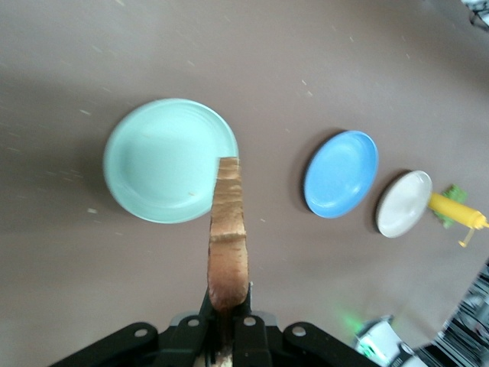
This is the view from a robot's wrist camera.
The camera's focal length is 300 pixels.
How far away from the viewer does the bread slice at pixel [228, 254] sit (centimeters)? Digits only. 13.1
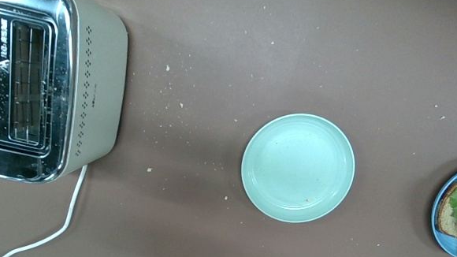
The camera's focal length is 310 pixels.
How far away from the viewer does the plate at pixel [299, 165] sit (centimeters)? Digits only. 55.2
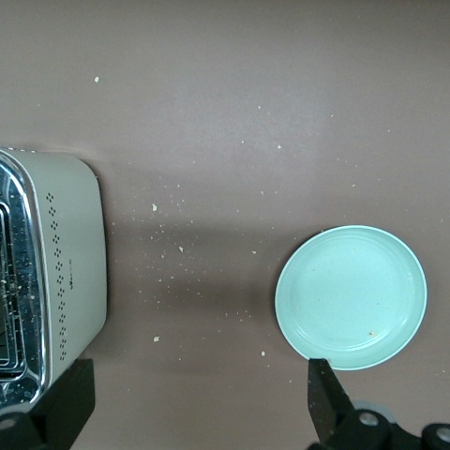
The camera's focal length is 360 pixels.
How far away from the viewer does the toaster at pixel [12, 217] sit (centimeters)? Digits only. 30.1
